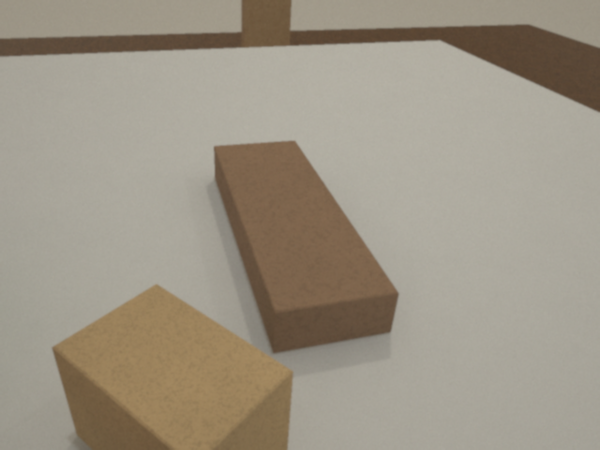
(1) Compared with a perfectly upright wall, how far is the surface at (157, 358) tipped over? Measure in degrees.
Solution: 90
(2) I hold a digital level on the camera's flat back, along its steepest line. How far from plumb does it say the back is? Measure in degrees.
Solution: 33
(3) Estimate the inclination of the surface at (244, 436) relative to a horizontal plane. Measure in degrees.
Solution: 90
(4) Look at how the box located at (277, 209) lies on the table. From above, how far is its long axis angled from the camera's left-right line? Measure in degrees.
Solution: 73
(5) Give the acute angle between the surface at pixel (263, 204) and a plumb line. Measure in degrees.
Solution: 90
